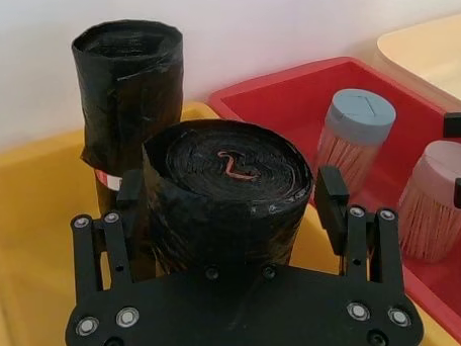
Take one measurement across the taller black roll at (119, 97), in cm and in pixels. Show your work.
True size ≈ 4.7 cm
Edge pixels: (81, 101), (182, 92)
Size in pixels = √((182 − 81)² + (101 − 92)²) = 101 px
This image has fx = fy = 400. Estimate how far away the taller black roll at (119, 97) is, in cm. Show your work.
Depth = focal length × true size / size in pixels = 400 × 4.7 / 101 = 18.6 cm
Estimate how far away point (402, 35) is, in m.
0.460
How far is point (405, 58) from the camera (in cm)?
48.7
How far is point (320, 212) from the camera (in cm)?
16.3
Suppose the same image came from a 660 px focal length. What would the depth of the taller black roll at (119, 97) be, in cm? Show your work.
Depth = focal length × true size / size in pixels = 660 × 4.7 / 101 = 30.7 cm
